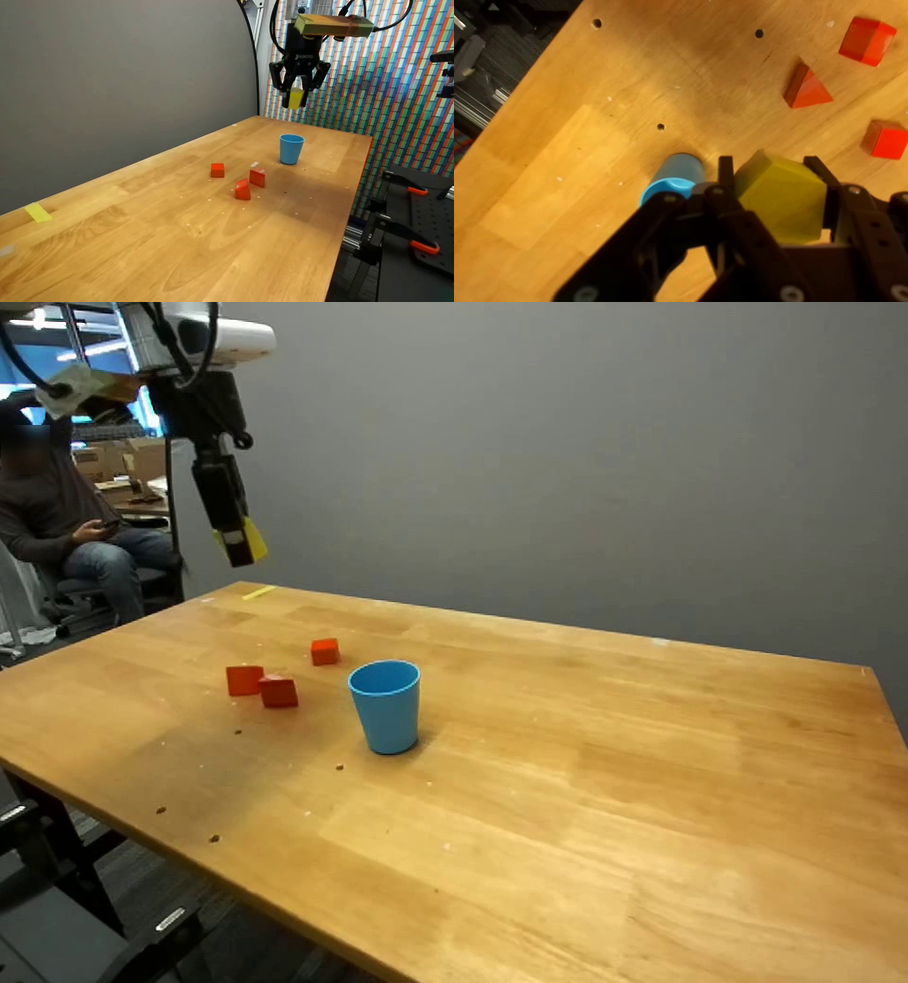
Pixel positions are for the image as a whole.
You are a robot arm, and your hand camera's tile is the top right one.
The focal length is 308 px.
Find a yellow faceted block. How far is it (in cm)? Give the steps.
Position in the image: (789, 199)
Edges: (749, 160), (820, 232)
Size in the image = √((820 − 749)² + (232 − 160)²) = 101 px
True size ≈ 4.6 cm
Distance = focal length × true size / size in the image = 308 × 4.6 / 101 = 14.0 cm
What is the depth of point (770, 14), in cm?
33.3
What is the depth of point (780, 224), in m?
0.14
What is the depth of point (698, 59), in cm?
35.4
